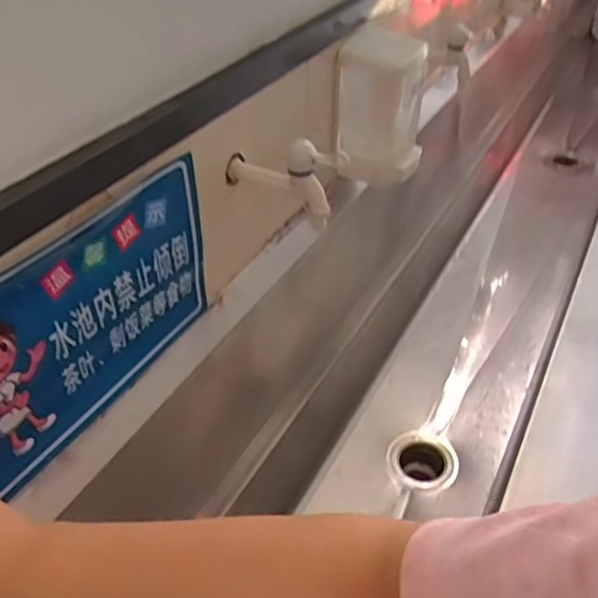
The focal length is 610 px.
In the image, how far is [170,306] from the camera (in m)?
0.640

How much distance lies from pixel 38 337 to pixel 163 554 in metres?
0.225

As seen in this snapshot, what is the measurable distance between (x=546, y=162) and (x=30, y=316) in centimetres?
173.6

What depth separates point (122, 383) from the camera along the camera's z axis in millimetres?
610

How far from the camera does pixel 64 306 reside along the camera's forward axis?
1.666 ft

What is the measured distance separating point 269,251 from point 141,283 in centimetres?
21.9

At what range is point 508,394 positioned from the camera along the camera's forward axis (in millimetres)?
1165

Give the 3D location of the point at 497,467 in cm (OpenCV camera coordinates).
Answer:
(34.4, 29.2, 105.4)

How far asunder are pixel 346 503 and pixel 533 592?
32.84 inches

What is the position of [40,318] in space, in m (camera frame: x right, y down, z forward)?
(-0.207, 0.015, 0.488)

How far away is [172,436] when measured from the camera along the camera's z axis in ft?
3.403

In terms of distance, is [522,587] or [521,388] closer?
[522,587]

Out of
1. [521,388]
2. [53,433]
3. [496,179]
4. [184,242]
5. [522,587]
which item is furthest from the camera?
[496,179]

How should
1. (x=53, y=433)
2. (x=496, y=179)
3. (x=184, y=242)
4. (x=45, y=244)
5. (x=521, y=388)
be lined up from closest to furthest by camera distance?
(x=45, y=244) < (x=53, y=433) < (x=184, y=242) < (x=521, y=388) < (x=496, y=179)

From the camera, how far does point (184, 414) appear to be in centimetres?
104.1

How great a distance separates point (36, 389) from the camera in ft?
1.671

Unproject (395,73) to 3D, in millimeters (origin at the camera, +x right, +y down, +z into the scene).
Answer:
(130, -305, 823)

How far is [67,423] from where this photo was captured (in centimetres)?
55.7

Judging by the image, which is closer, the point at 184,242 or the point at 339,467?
the point at 184,242

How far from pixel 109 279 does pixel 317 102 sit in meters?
0.432

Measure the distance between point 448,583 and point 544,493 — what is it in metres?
0.583

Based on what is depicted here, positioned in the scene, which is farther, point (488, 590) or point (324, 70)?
point (324, 70)

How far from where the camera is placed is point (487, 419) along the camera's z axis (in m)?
1.139
